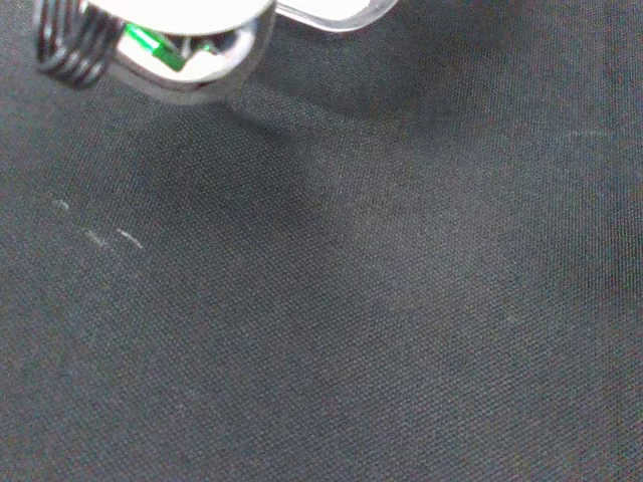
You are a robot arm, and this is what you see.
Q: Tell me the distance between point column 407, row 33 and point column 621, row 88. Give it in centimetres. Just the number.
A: 5.4
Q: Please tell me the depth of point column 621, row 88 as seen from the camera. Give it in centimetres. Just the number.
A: 15.2
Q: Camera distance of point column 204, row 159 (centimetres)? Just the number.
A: 13.1
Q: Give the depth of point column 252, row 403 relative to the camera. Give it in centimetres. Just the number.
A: 11.1
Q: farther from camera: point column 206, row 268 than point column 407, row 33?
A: no
